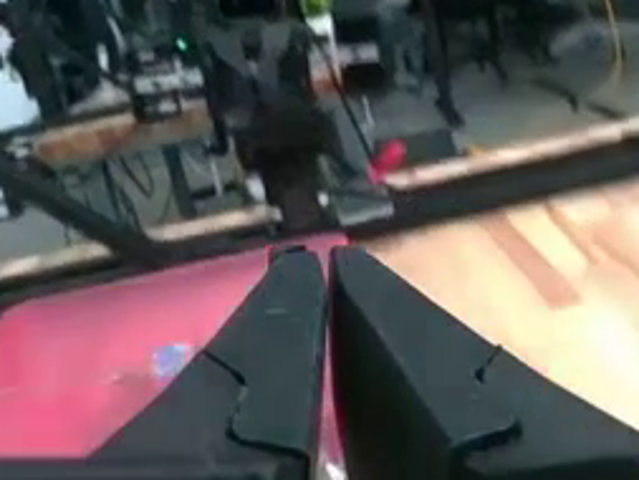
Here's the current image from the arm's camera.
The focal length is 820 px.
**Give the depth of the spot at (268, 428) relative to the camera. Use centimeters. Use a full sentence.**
From the lens, the spot at (268, 428) is about 6.4 cm away.

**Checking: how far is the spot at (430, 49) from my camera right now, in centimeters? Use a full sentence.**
Seen from the camera, the spot at (430, 49) lies at a depth of 462.8 cm.

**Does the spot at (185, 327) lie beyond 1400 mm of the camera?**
no

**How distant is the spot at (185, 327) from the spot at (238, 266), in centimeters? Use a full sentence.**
The direct distance between the spot at (238, 266) and the spot at (185, 327) works out to 6.0 cm.

